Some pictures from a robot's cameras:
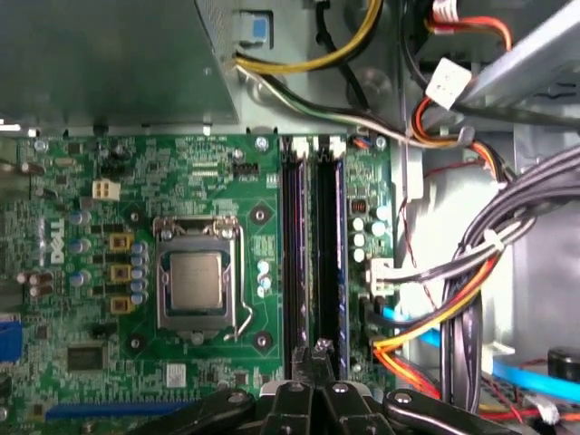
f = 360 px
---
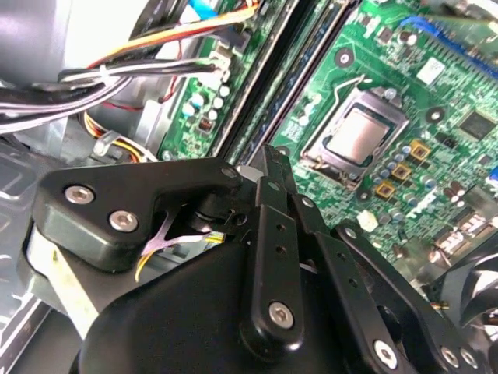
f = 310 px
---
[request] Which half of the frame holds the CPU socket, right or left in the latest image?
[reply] Right.
